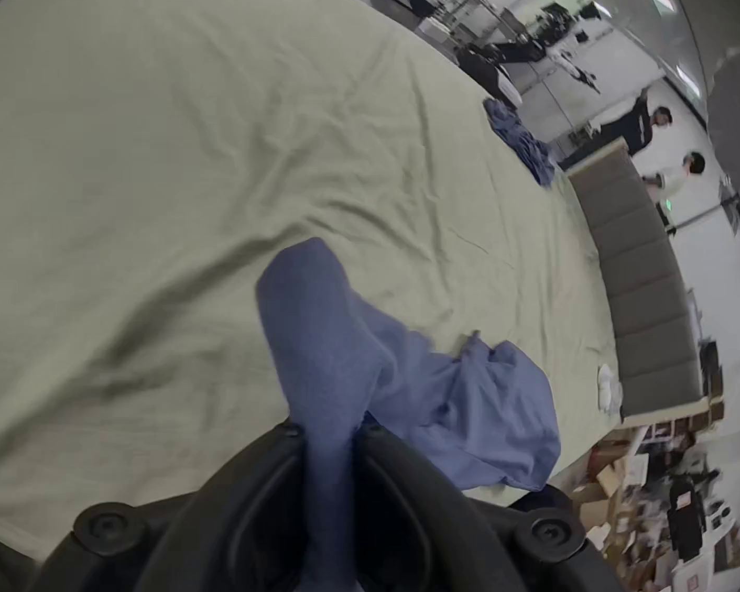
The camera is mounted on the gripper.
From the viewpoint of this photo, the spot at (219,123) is 230 millimetres away.
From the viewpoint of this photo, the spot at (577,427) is 523 millimetres away.
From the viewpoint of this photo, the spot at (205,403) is 170 millimetres away.
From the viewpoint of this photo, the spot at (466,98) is 677 millimetres away.
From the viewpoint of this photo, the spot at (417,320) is 302 millimetres away.
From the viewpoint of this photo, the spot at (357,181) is 311 millimetres away.
